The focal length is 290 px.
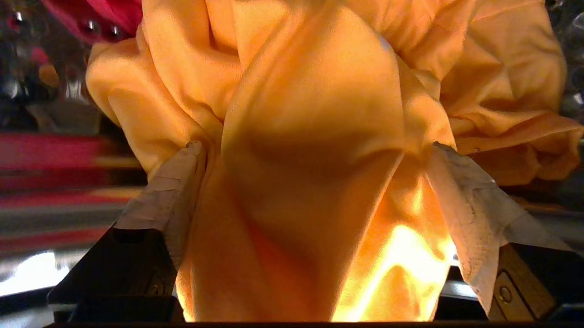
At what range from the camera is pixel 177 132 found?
124 mm
